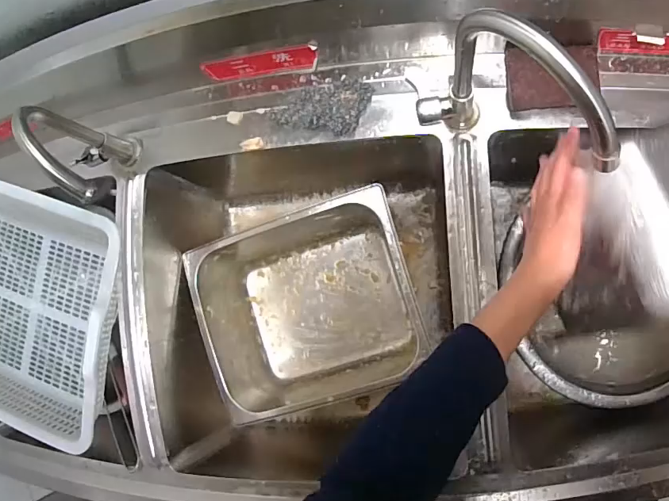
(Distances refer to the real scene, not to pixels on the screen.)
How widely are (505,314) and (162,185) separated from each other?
1.679 feet

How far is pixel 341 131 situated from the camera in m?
0.56

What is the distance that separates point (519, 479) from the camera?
495 mm

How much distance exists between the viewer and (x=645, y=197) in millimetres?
325

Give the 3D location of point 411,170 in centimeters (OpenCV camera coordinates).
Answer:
(12.3, -13.1, 78.9)

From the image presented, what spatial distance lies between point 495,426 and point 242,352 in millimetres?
430

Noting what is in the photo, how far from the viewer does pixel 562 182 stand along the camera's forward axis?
0.37 meters

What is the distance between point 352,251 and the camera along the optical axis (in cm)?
81.2

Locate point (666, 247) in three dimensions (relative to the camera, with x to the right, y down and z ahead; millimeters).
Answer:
(256, -3, 316)

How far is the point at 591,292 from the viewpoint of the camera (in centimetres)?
39.3

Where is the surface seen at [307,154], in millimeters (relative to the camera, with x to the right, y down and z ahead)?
(-51, -162, 828)

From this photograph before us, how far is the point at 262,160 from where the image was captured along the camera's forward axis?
32.90 inches

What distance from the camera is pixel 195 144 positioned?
0.61 meters

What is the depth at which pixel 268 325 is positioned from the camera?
84.7 cm
